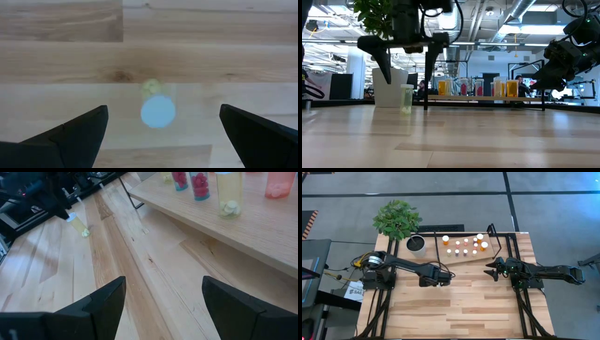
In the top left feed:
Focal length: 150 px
What lateral offset separates the white cap seen at (158, 111) from the gripper's fingertips (cm)?
Answer: left by 0.4 cm
